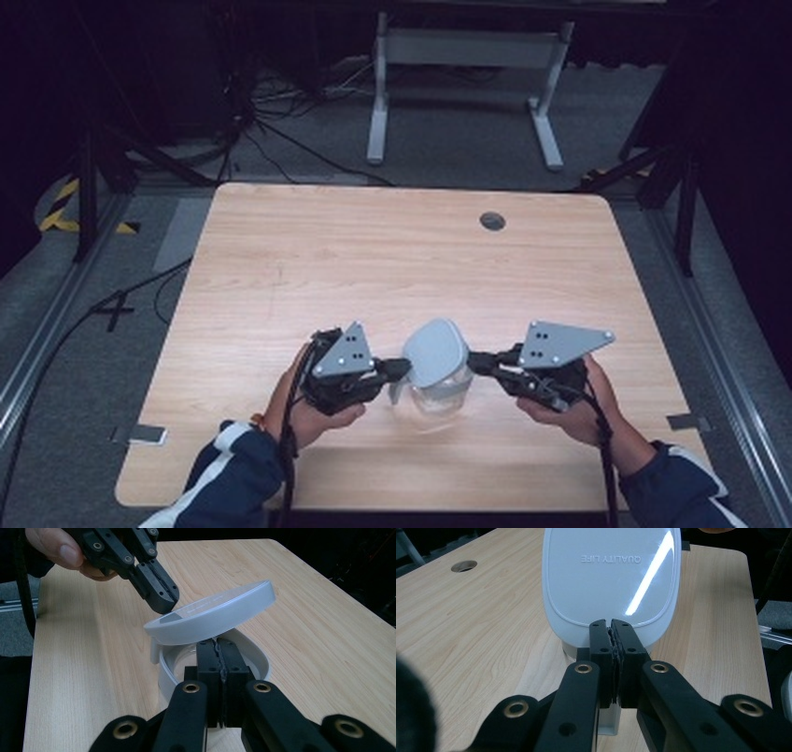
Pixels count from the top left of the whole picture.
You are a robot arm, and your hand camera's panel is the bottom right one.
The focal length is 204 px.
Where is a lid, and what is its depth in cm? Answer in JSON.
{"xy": [611, 574], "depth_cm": 12.8}
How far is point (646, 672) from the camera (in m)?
0.07
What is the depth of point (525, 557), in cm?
42.5
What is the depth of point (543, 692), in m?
0.21
